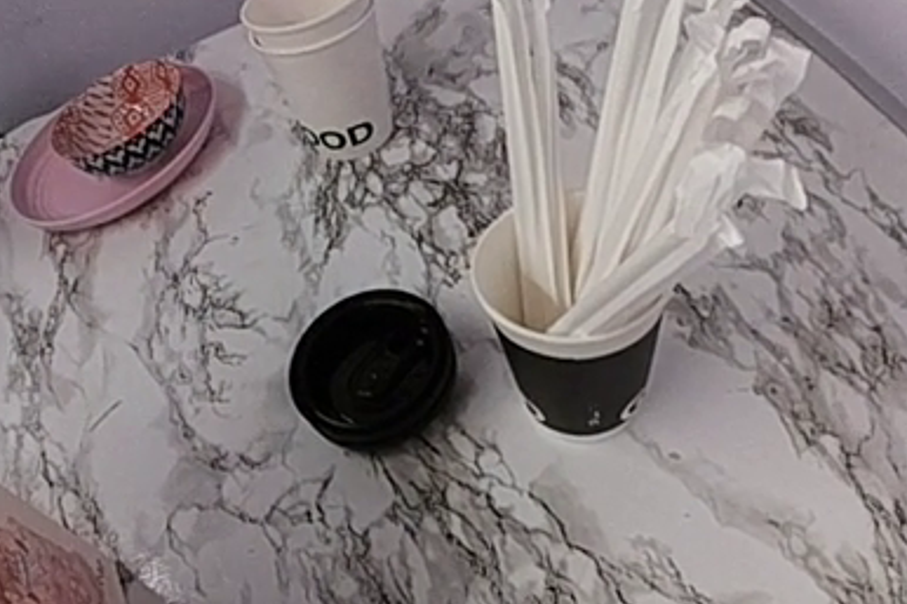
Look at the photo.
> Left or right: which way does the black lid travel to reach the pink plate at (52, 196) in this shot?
Left.
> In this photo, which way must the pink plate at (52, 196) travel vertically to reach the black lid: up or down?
Down.
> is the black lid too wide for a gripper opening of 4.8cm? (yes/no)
Yes.
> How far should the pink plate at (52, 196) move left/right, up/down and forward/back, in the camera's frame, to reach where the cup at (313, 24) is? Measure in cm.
Right by 25.8cm; up by 5.4cm; back by 15.3cm.
